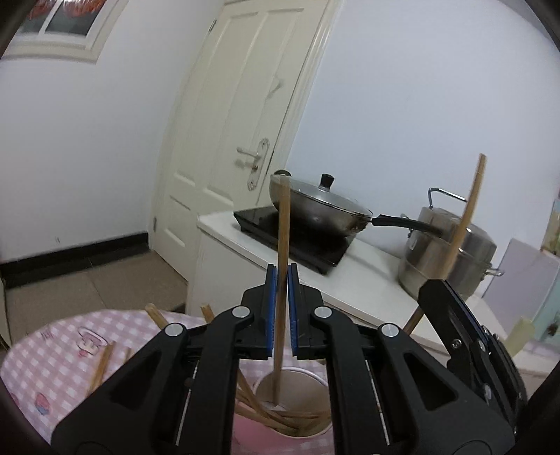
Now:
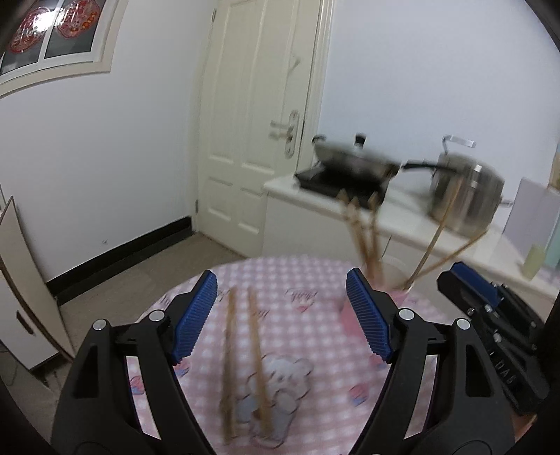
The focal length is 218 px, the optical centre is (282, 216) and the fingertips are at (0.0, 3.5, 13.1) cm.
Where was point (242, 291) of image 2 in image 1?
[121, 350]
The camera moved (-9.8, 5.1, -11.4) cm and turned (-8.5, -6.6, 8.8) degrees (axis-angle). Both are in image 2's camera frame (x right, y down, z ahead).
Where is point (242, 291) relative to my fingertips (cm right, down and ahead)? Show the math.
Same point in image 1: (121, 350)
Lens distortion: too large to triangulate
Depth by eye ≈ 35.2 cm
Right of the camera ≈ -6.8 cm
Down from the camera ≈ 12.9 cm
Offset = (right, down, depth) - fingertips = (-6.8, 12.9, 35.2) - (0.0, 3.5, 13.1) = (-6.8, 9.4, 22.1) cm
Would closing now pinch that exact spot? no
